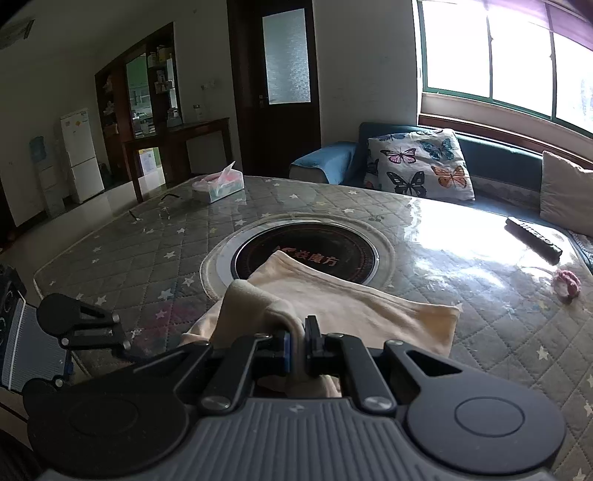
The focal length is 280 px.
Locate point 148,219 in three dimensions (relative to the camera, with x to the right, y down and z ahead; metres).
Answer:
(-0.376, -0.095, 0.625)

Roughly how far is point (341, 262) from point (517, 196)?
1748mm

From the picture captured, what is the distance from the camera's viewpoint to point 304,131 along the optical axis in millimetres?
2287

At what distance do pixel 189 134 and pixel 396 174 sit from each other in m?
1.771

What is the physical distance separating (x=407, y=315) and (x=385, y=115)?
1.923m

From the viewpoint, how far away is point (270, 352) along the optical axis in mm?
98

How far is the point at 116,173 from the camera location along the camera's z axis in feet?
12.962

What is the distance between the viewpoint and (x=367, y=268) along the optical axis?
41.3cm

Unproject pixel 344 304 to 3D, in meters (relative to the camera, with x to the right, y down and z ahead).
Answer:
(0.055, 0.054, 0.307)

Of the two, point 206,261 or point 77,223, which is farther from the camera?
point 77,223

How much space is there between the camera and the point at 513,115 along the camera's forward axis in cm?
160.5

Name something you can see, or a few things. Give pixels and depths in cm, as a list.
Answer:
- table (148, 244): 51.6 cm
- cream garment (356, 307): 30.0 cm

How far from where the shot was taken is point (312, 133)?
2225 millimetres

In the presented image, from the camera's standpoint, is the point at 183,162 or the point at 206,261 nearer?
the point at 206,261

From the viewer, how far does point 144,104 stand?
3.698m

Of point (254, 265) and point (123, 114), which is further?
point (123, 114)

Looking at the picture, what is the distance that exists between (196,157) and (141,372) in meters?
3.089

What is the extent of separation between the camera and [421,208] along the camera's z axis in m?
0.580
